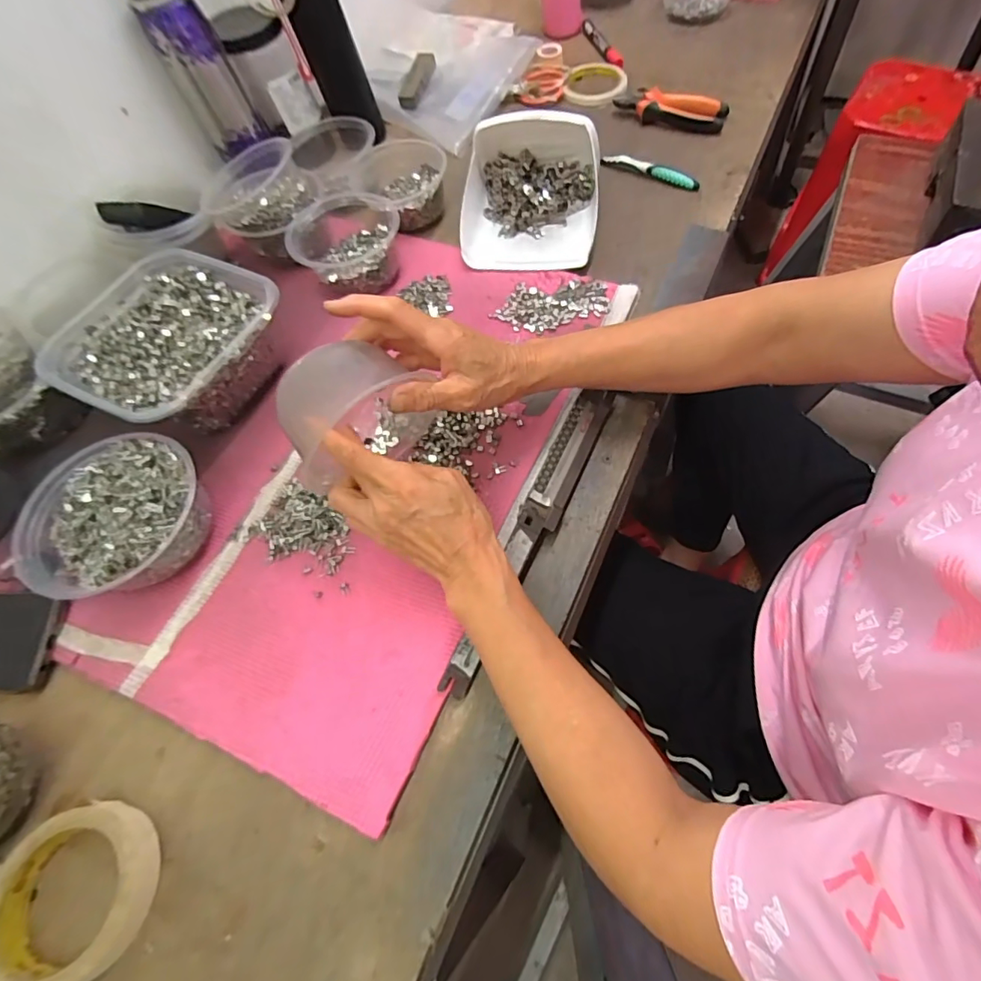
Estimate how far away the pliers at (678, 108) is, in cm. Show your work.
Edge pixels: (615, 100), (727, 118)
True size across the view ≈ 15.4 cm
Size in pixels = √((727 - 615)² + (118 - 100)²) = 113 px
Focal length ≈ 510 px
Depth = focal length · true size / size in pixels = 510 · 15.4 / 113 = 69.5 cm
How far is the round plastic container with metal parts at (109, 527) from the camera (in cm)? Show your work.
Edge pixels: (14, 524), (211, 524)
True size across the view ≈ 16.3 cm
Size in pixels = 211 - 14 = 197 px
Depth = focal length · true size / size in pixels = 510 · 16.3 / 197 = 42.2 cm
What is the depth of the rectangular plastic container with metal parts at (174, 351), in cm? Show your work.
Edge pixels: (38, 353), (283, 353)
True size across the view ≈ 23.7 cm
Size in pixels = 283 - 38 = 245 px
Depth = focal length · true size / size in pixels = 510 · 23.7 / 245 = 49.3 cm
